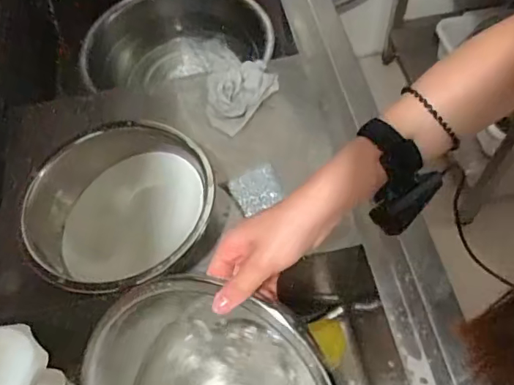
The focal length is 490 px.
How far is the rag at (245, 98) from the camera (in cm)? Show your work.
Endpoints: (264, 60), (208, 119)
Physical size ≈ 14.4 cm
Apparent size = √((264 − 208)² + (119 − 60)²) = 81 px
Distance from the camera = focal length × physical size / apparent size = 490 × 14.4 / 81 = 87.1 cm
